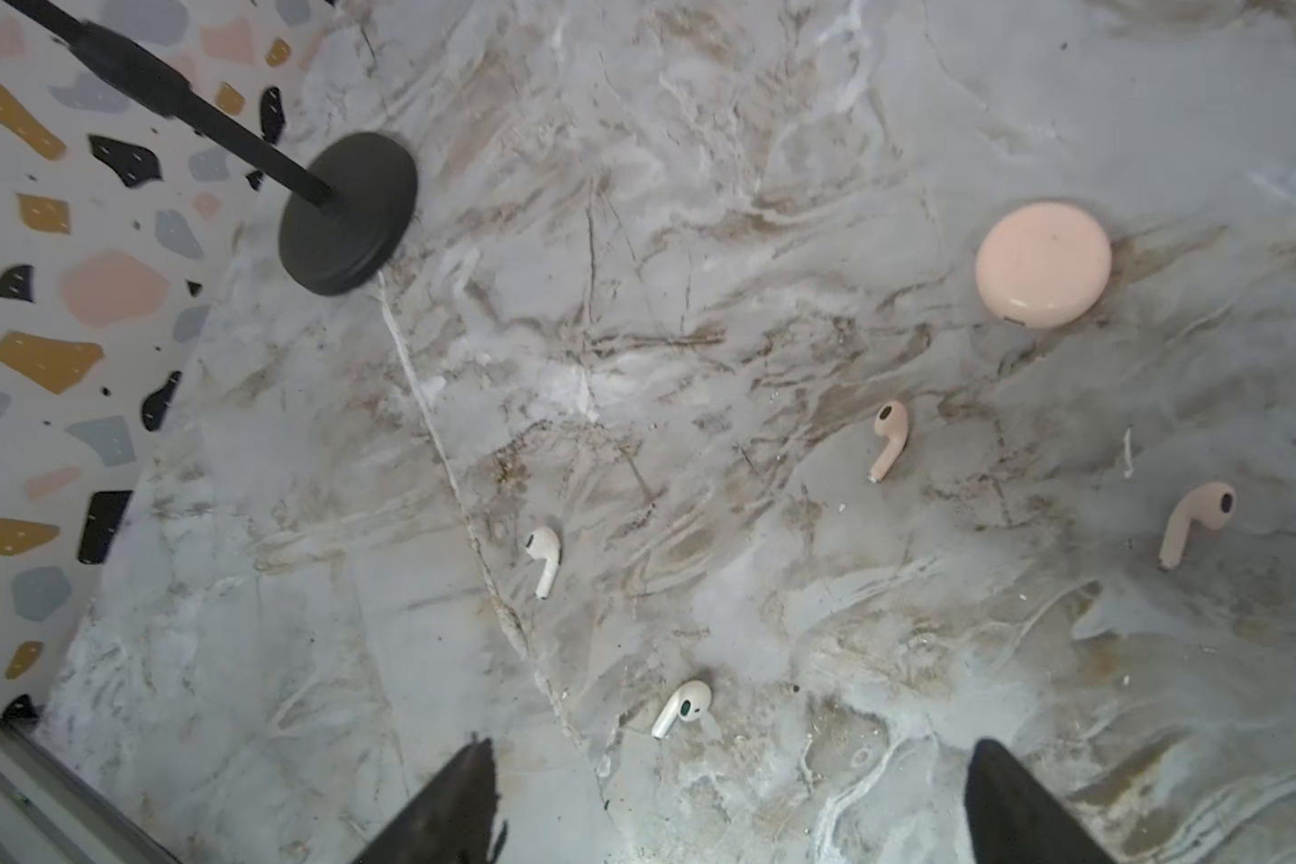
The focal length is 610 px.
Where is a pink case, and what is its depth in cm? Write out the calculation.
Pixel: (1044, 265)
Edge pixels: (999, 221), (1088, 310)
Span in pixels = √((1088 − 999)² + (310 − 221)²) = 126 px
True span ≈ 4.9 cm
Depth = focal length × true span ÷ span in pixels = 610 × 4.9 ÷ 126 = 23.7 cm
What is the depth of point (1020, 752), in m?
0.22
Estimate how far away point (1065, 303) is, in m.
0.24
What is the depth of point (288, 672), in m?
0.35
